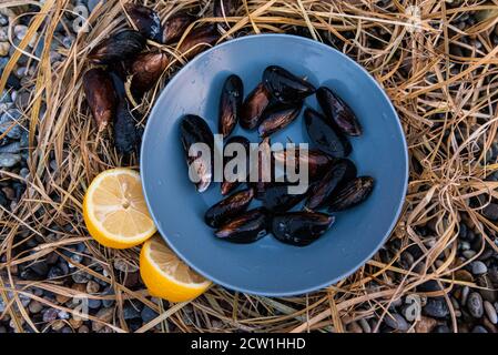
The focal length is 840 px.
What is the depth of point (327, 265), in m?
0.65
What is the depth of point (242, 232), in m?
0.66
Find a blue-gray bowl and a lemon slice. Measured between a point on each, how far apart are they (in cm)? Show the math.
Blue-gray bowl: at (267, 252), depth: about 67.3 cm
Lemon slice: at (118, 210), depth: about 66.2 cm
Difference in the image plane: about 12.3 cm
Depth difference = 67.3 - 66.2 = 1.1 cm
Straight-line distance = sqrt(difference in the image plane^2 + depth difference^2) = sqrt(12.3^2 + 1.1^2) = 12.3 cm
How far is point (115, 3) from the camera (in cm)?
69.7
